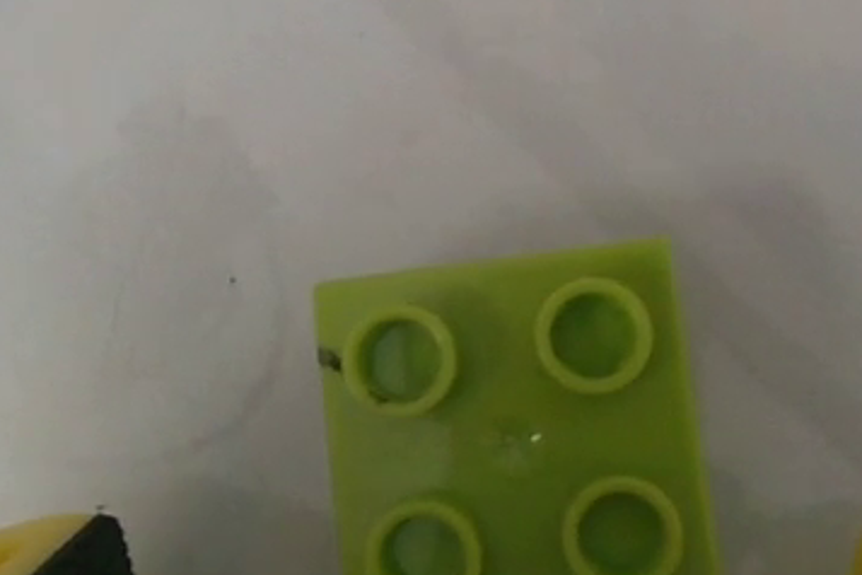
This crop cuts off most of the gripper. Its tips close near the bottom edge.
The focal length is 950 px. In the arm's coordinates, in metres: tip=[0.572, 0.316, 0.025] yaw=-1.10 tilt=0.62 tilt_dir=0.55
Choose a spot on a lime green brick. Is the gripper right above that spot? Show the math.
Lime green brick: pixel (515, 443)
Where the gripper would land: (487, 564)
Gap right in the image ≈ 0.003 m
Gap up in the image ≈ 0.013 m
Image right, in the arm's axes = (cos(yaw), sin(yaw)) = (cos(-1.10), sin(-1.10)) = (0.454, -0.891)
Image up, in the arm's axes = (-sin(yaw), cos(yaw)) = (0.891, 0.454)
Move = gap right · image right + gap up · image up = 0.003 · (0.454, -0.891) + 0.013 · (0.891, 0.454) = (0.013, 0.003) m
New position = tip + move = (0.572, 0.316) + (0.013, 0.003) = (0.585, 0.319) m
Length of the move = √(0.013² + 0.003²) = 0.013 m
Lined up (within 0.02 m)? 0.013 < 0.02, so yes
